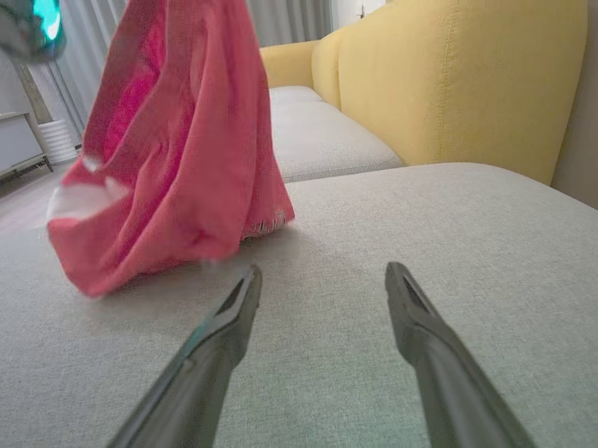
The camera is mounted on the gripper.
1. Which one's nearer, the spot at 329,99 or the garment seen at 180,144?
It's the garment seen at 180,144.
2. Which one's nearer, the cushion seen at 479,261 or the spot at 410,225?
It's the cushion seen at 479,261.
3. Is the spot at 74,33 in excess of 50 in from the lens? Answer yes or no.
Yes
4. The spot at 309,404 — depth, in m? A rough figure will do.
Maybe 0.17 m.
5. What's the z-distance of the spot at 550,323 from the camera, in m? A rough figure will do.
Around 0.19 m.
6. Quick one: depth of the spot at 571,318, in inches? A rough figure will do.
Maybe 8 in.
